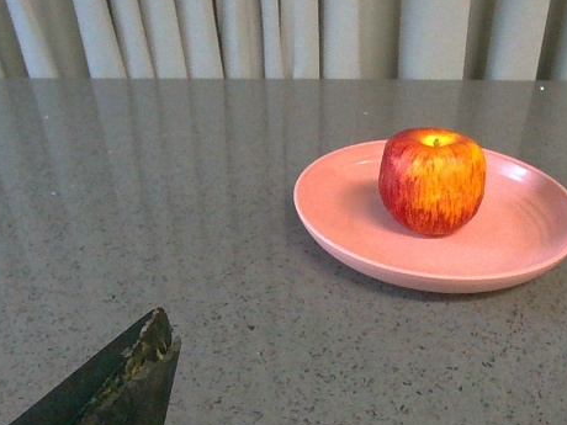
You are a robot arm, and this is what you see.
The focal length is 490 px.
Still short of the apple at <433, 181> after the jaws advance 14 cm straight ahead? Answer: Yes.
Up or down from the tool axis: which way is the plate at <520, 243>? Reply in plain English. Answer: Move the gripper down.
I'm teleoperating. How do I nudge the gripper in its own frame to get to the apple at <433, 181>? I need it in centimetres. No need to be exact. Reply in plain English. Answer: It's 6 cm to the right, 7 cm down and 19 cm forward in the gripper's frame.
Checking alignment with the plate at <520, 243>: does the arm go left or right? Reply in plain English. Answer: Right for the plate at <520, 243>.
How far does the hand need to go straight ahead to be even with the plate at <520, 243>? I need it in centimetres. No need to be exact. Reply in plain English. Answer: It's 20 cm.
